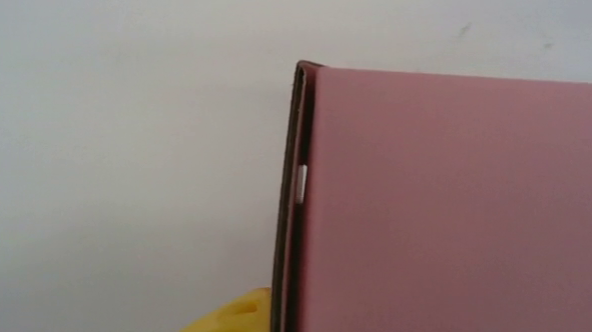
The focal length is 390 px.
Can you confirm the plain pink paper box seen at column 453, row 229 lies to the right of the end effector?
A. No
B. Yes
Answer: B. Yes
